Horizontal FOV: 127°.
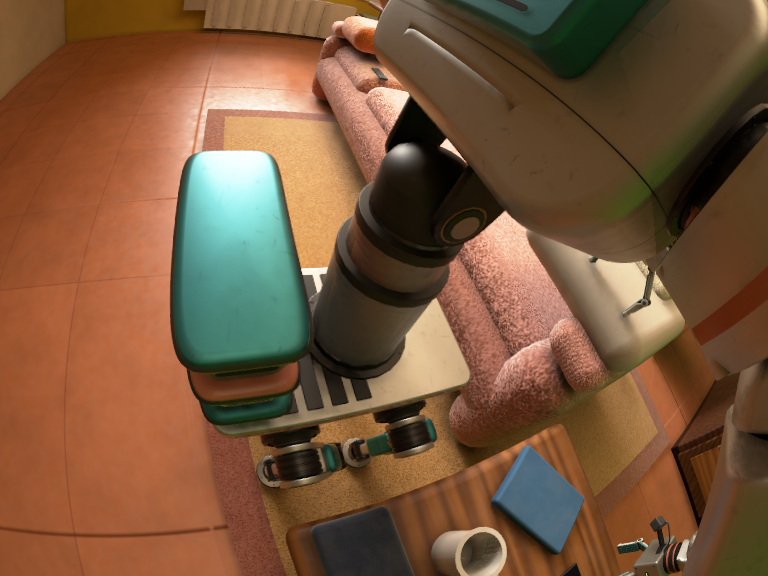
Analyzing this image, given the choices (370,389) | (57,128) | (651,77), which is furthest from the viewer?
(57,128)

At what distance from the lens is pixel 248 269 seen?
12.16 inches

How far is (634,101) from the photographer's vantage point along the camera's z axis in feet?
0.443

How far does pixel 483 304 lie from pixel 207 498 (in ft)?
3.301

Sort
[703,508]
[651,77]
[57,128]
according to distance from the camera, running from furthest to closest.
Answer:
[57,128], [703,508], [651,77]

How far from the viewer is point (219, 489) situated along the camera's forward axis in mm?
786

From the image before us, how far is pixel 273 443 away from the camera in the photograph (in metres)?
0.532

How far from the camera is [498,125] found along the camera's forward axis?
8.38 inches

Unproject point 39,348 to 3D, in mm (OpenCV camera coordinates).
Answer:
(-1199, 211, 771)

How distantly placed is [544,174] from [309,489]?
3.273 feet

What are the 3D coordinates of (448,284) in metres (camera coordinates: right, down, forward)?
(0.204, -0.011, 1.087)

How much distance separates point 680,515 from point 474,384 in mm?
1811

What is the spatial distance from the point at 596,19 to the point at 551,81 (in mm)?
55

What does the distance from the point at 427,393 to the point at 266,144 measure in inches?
67.48

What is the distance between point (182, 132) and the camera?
65.50 inches

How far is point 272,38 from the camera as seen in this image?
10.469 feet

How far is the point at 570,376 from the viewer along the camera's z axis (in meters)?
0.713

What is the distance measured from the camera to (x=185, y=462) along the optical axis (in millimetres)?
809

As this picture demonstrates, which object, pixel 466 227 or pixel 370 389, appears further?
pixel 370 389

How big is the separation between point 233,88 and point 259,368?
264.2cm

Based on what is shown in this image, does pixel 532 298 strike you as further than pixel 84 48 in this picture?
No

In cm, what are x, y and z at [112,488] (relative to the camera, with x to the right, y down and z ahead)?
(-78.2, 57.8, 66.5)

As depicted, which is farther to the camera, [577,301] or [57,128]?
[57,128]
